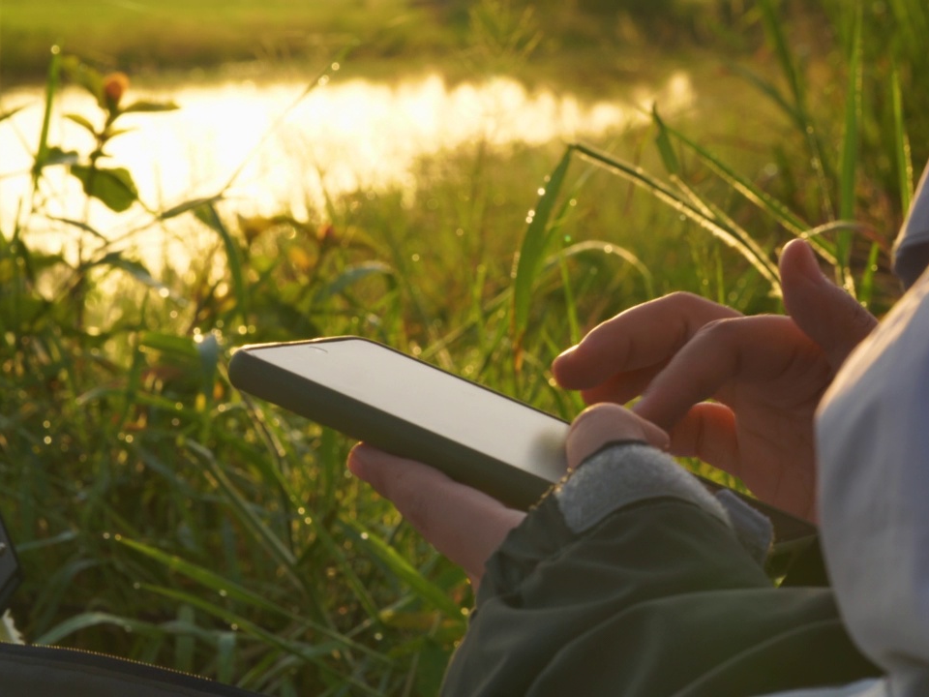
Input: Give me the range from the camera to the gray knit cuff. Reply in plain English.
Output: The camera sees the gray knit cuff at a depth of 44.0 centimeters.
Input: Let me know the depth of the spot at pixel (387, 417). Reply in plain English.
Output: The spot at pixel (387, 417) appears at a camera distance of 50.3 centimeters.
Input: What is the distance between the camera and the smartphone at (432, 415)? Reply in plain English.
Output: The depth at the smartphone at (432, 415) is 51.5 centimeters.
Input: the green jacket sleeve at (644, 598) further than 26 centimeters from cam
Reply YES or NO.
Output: YES.
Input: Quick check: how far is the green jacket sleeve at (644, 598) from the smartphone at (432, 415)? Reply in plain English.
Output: The green jacket sleeve at (644, 598) and the smartphone at (432, 415) sit about 11.1 centimeters from each other.
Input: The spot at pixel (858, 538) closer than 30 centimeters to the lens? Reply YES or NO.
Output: NO.
